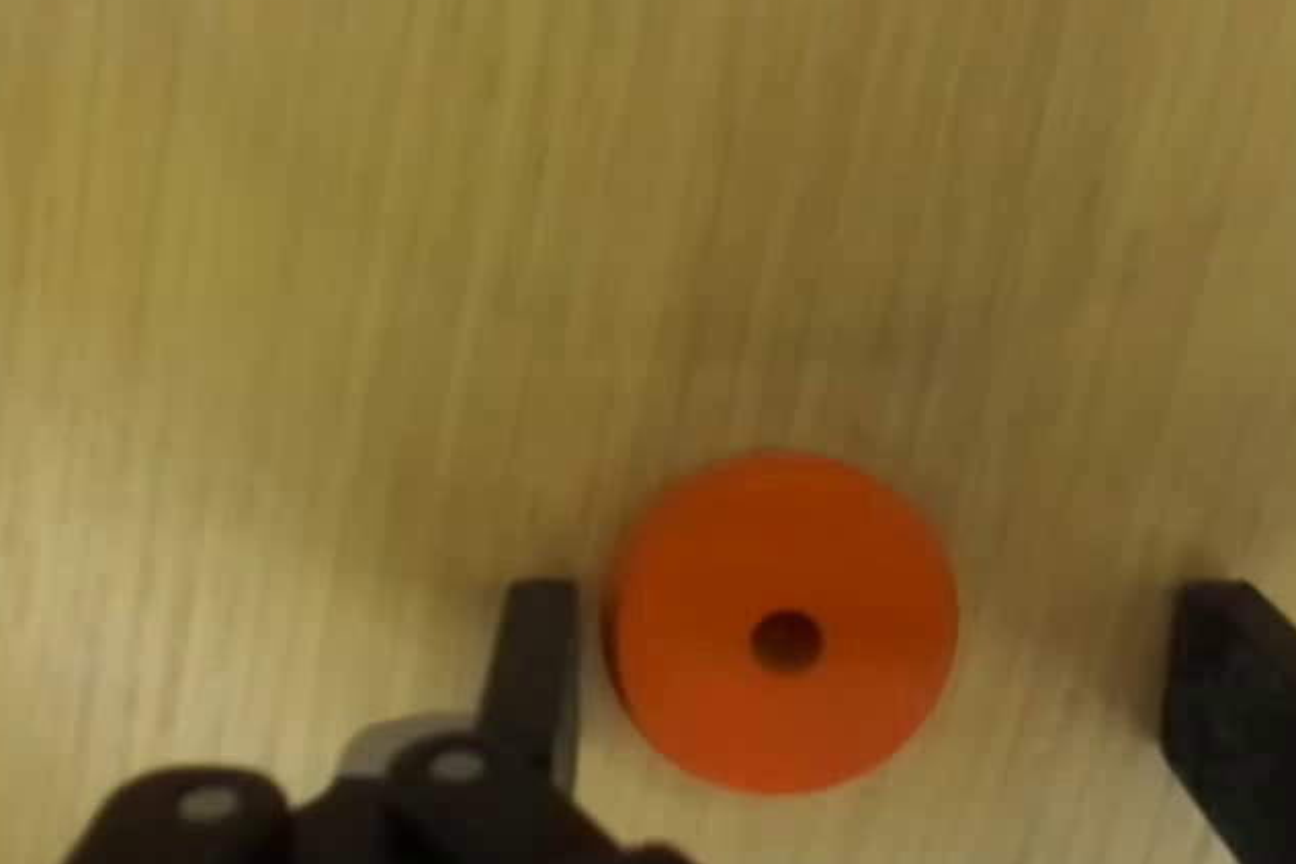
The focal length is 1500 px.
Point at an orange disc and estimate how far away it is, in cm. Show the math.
Pixel: (783, 588)
Edge pixels: (605, 623), (959, 623)
Span in pixels = 959 - 605 = 354 px
Physical span: about 3.6 cm
Depth = focal length * physical span / span in pixels = 1500 * 3.6 / 354 = 15.3 cm
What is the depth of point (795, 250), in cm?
15.1
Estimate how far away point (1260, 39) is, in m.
0.147
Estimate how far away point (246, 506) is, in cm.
15.7
